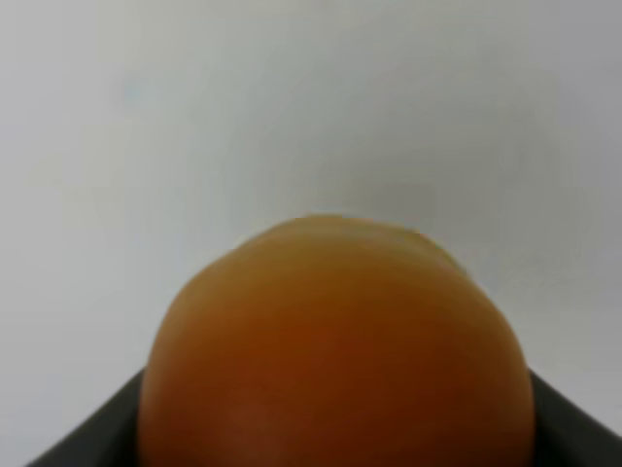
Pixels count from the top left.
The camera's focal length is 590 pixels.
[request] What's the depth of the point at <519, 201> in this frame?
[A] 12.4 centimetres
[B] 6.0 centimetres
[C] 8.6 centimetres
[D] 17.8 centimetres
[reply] D
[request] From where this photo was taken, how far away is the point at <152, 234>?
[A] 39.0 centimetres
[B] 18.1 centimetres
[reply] B
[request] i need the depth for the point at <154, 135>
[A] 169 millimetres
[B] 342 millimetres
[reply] A
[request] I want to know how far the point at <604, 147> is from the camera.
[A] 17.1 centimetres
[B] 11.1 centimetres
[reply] A
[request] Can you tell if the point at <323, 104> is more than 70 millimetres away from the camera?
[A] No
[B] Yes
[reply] B
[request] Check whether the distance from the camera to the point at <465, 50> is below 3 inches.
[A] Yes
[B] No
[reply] B
